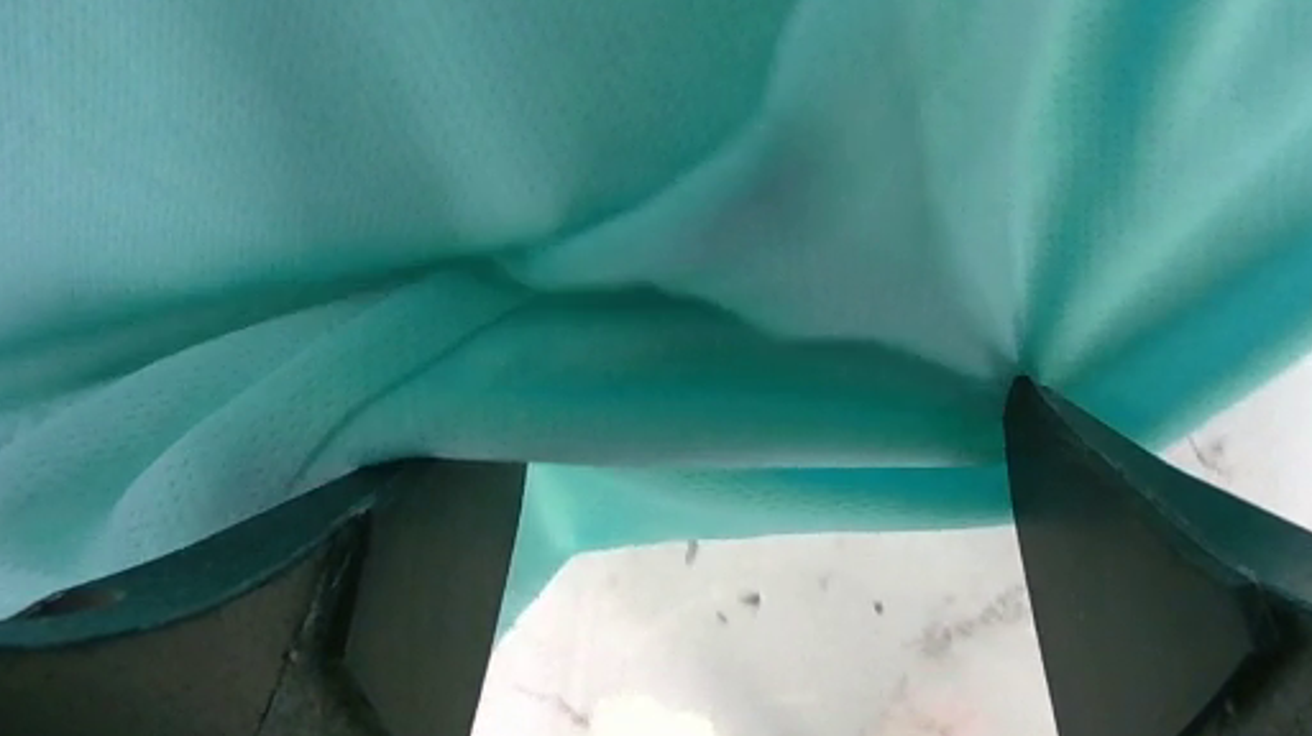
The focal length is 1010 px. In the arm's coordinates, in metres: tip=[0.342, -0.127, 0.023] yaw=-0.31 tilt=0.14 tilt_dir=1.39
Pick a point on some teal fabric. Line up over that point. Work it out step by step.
Teal fabric: pixel (691, 72)
Where the gripper would land: (760, 413)
Offset right in the picture ≈ -0.008 m
Offset up in the picture ≈ 0.053 m
Picture right, in the arm's axes = (cos(yaw), sin(yaw)) = (cos(-0.31), sin(-0.31)) = (0.952, -0.305)
Picture up, in the arm's axes = (-sin(yaw), cos(yaw)) = (0.305, 0.952)
Move = offset right × picture right + offset up × picture up = -0.008 × (0.952, -0.305) + 0.053 × (0.305, 0.952) = (0.009, 0.053) m
New position = tip + move = (0.342, -0.127) + (0.009, 0.053) = (0.351, -0.074) m
Distance to move = √(0.009² + 0.053²) = 0.054 m
Lined up before moving (within 0.02 m)? 0.054 ≥ 0.02, so no
